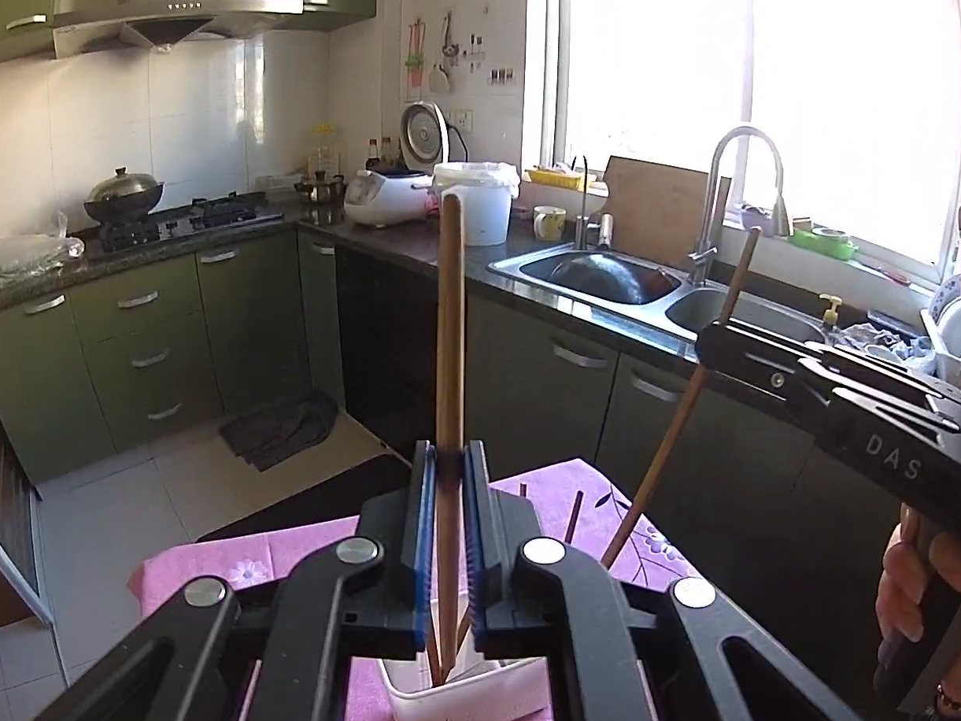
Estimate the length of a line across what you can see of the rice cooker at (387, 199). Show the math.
True span ≈ 15.7 cm
Edges: (386, 225), (389, 175)
Apparent span = √((389 − 386)² + (225 − 175)²) = 50 px
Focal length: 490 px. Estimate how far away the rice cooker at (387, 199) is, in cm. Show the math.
Depth = focal length × true span ÷ apparent span = 490 × 15.7 ÷ 50 = 153.9 cm
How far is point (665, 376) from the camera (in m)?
0.781
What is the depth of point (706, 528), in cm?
78.1
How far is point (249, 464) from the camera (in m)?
1.643
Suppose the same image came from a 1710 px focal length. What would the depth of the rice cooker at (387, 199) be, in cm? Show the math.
Depth = focal length × true span ÷ apparent span = 1710 × 15.7 ÷ 50 = 536.9 cm
